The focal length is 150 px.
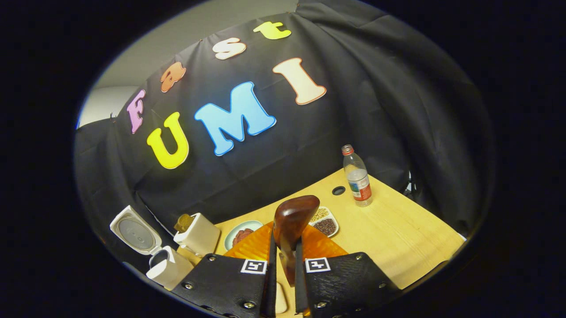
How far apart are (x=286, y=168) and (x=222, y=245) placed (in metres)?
0.517

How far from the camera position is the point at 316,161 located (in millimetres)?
681

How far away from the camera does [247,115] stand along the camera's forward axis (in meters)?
0.615

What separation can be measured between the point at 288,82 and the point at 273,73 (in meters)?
0.095

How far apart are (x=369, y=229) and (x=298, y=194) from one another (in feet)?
1.191

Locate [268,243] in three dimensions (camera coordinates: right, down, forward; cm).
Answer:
(-1.2, 7.4, 9.3)

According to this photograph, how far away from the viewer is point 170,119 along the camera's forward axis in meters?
0.567

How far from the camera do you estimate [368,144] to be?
606 millimetres

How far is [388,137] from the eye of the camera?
0.523 meters

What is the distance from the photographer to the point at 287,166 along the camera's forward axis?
0.677 meters

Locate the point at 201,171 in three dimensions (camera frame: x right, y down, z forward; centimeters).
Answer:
(-42.7, 6.3, 65.2)

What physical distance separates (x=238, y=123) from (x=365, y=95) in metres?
0.621

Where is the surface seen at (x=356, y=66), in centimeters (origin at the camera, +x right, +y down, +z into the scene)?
(36.1, -53.4, 48.6)

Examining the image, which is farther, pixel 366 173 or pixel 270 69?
pixel 270 69

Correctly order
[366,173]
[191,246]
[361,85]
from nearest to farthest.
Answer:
1. [366,173]
2. [191,246]
3. [361,85]

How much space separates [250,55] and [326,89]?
465 millimetres

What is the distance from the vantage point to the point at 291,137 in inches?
25.47

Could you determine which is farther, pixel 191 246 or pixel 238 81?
pixel 238 81

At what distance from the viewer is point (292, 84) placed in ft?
1.938

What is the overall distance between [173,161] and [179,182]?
0.140 meters

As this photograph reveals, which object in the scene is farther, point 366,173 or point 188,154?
point 188,154

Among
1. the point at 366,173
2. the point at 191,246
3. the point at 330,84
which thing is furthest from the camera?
the point at 330,84

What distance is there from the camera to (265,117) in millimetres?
623
